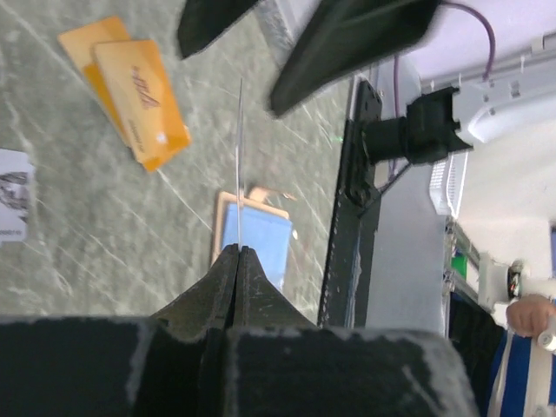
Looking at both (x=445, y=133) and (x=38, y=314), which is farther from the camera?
(x=445, y=133)

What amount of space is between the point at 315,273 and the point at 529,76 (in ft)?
1.064

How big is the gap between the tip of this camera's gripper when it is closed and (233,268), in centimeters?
3.4

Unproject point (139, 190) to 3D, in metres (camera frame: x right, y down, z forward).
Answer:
(-0.107, -0.014, 0.282)

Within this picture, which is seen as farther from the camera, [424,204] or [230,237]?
[424,204]

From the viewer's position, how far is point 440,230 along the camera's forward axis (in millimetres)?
894

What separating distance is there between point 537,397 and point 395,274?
624mm

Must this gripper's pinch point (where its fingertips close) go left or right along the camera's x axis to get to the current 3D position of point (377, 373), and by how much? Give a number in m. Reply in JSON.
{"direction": "right", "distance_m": 0.023}

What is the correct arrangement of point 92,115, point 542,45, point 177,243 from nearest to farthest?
point 92,115 < point 177,243 < point 542,45

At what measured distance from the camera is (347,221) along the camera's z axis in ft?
1.759

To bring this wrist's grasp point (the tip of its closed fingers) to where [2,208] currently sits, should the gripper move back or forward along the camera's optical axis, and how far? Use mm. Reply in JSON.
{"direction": "forward", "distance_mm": 59}

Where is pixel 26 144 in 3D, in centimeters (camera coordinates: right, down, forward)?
(-15.6, -3.9, 22.2)

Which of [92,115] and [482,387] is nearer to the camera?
[92,115]

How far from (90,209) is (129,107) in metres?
0.082

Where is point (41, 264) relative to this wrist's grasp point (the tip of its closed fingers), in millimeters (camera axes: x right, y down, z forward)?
(-133, 17, 76)

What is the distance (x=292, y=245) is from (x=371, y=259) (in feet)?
0.651

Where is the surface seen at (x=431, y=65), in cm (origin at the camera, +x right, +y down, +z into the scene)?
(32.0, -29.9, 80.2)

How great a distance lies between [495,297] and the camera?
42.80 inches

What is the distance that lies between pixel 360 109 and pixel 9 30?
0.463 meters

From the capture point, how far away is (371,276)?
58.4 centimetres

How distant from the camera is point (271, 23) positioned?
1.351 ft

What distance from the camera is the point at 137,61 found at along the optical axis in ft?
0.928

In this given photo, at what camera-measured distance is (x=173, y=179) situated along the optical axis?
0.308m

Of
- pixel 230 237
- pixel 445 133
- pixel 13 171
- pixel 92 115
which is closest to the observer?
pixel 13 171

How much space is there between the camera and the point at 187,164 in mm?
320

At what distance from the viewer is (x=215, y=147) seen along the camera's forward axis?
0.347 m

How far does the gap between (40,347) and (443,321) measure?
967mm
